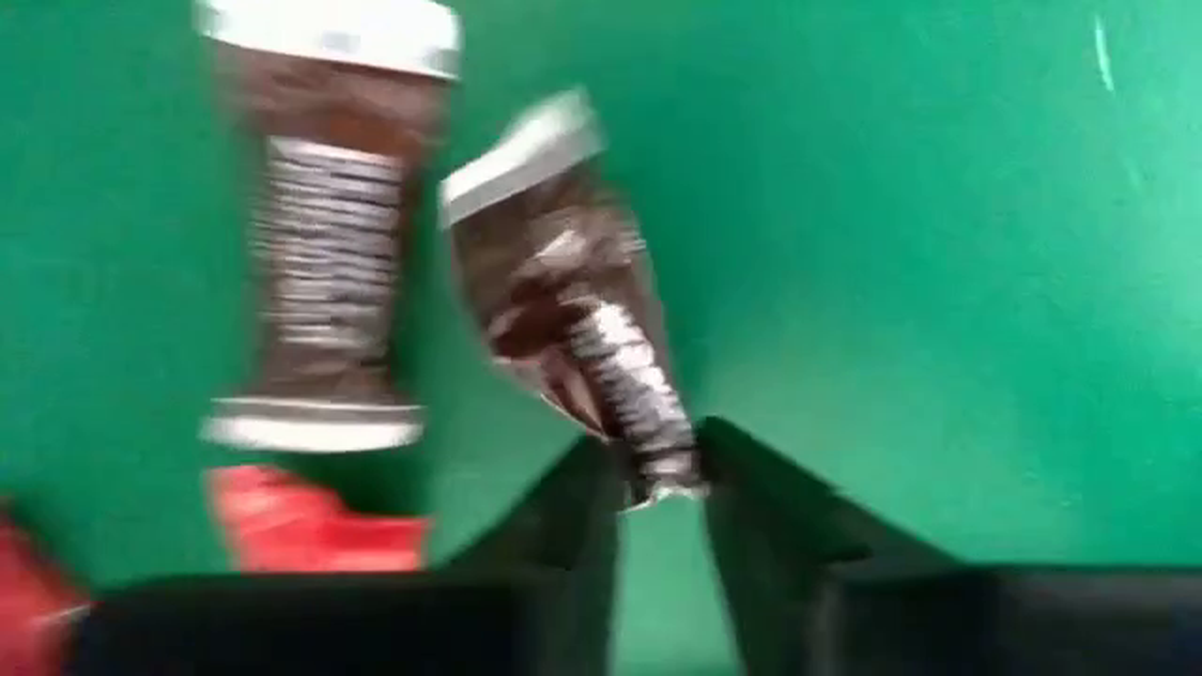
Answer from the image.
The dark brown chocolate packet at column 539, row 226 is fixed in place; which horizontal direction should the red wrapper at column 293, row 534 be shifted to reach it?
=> Right.
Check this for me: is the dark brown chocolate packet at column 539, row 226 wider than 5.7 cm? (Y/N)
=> N.
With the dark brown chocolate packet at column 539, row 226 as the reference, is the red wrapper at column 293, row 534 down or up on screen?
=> Down.
